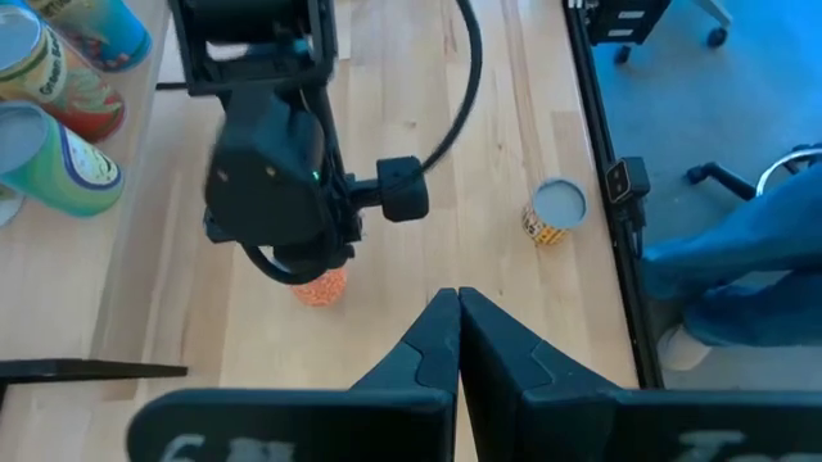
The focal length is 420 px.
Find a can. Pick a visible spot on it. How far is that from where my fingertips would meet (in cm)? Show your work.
Where the fingertips would meet: pixel (453, 307), depth ~ 11.0 cm
Can: pixel (55, 167), depth ~ 31.8 cm
Forward = object depth - fingertip depth = 31.8 - 11.0 = 20.8 cm
Right of the fingertips ~ -28.8 cm
Down from the fingertips ~ -7.1 cm
Straight-line distance = sqrt(forward**2 + right**2 + down**2) = sqrt(20.8**2 + (-28.8)**2 + (-7.1)**2) = 36.2 cm
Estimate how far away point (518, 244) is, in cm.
52.7
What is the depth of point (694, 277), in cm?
111.3
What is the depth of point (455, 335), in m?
0.077
